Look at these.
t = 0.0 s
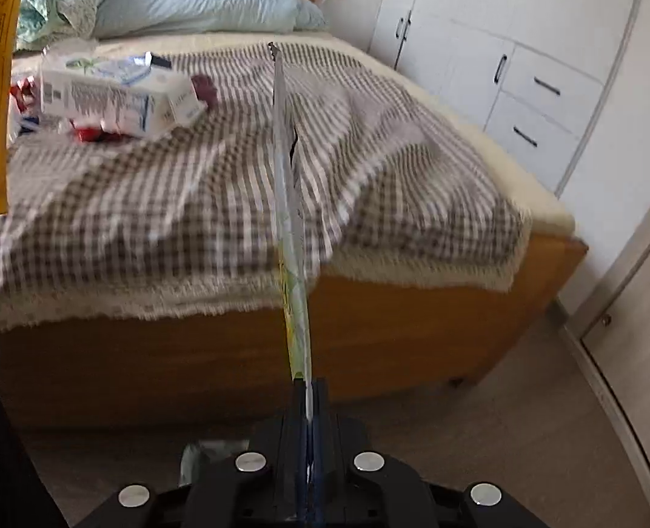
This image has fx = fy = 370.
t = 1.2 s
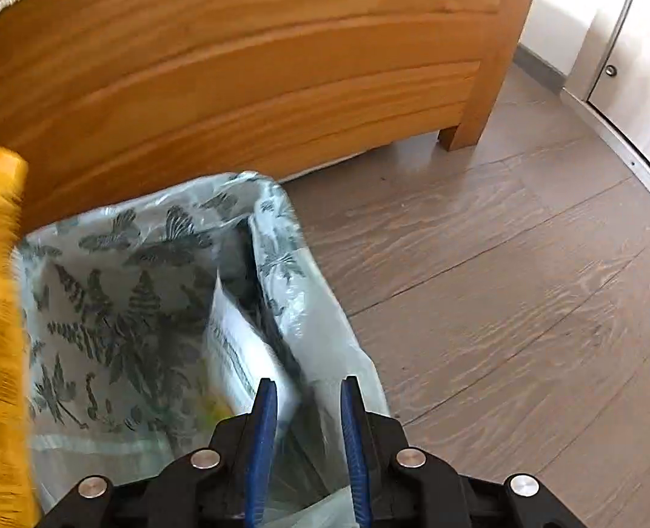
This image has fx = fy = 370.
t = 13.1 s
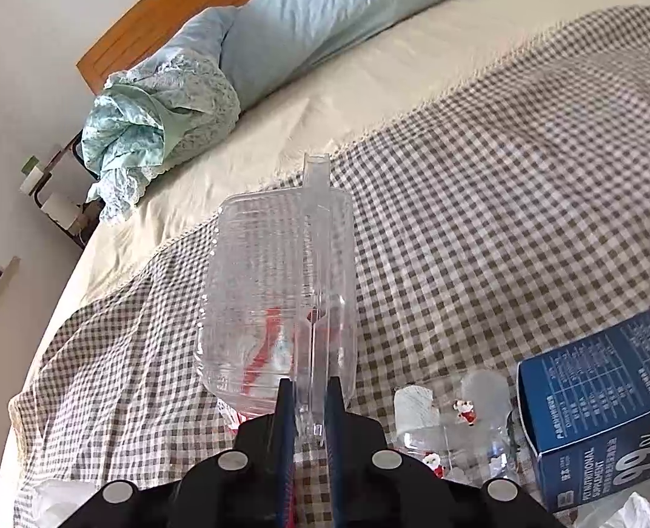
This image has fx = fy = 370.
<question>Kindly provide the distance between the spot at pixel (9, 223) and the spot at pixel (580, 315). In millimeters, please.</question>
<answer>1989 mm</answer>
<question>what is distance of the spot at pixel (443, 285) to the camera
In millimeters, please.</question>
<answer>283 mm</answer>
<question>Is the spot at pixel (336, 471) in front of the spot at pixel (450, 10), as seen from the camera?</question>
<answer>Yes</answer>
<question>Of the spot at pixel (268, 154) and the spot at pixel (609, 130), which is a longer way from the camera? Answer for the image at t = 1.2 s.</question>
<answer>The spot at pixel (609, 130)</answer>
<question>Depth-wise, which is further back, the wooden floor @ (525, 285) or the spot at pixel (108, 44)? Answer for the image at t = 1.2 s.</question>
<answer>The wooden floor @ (525, 285)</answer>
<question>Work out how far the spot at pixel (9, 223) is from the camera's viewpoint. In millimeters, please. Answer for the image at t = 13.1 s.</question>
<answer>1290 mm</answer>
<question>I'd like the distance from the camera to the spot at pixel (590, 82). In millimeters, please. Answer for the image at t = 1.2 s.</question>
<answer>674 mm</answer>
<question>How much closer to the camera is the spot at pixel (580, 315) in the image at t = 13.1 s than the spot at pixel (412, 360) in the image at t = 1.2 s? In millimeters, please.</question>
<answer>207 mm</answer>
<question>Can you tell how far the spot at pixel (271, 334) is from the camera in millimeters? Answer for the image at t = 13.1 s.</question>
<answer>121 mm</answer>
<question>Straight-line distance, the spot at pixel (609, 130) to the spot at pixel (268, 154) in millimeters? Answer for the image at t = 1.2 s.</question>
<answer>831 mm</answer>
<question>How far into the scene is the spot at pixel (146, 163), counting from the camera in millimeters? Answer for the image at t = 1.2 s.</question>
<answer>340 mm</answer>
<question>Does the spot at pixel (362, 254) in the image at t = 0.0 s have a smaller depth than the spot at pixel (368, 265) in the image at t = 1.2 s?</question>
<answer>Yes</answer>
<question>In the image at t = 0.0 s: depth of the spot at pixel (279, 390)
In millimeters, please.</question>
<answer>536 mm</answer>
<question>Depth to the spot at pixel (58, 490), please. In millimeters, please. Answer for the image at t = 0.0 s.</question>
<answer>423 mm</answer>
